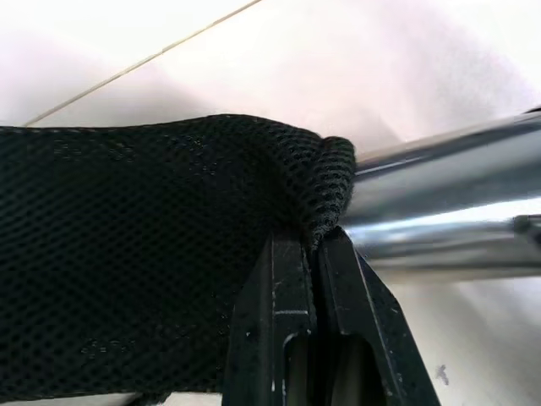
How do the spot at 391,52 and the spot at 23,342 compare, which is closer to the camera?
spot at 23,342

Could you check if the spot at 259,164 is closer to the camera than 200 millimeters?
yes

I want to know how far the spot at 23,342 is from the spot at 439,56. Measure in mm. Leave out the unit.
276

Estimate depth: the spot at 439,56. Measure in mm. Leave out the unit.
232

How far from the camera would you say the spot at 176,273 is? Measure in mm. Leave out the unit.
108

